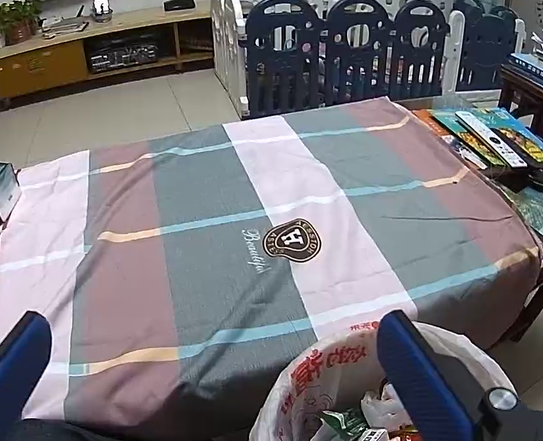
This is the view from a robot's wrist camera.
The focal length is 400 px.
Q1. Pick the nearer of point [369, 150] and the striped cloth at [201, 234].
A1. the striped cloth at [201, 234]

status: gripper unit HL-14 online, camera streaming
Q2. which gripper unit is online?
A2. HL-14

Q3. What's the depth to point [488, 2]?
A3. 228.6 cm

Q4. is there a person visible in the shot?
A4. No, nobody is visible.

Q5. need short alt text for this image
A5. Gripper view of a striped cloth with a round dark badge, in a home interior.

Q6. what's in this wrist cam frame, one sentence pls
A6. A striped cloth is spread out in a tiled room, with a bag-lined bin in front, books to the right, and a playpen-style fence and a wooden cabinet behind.

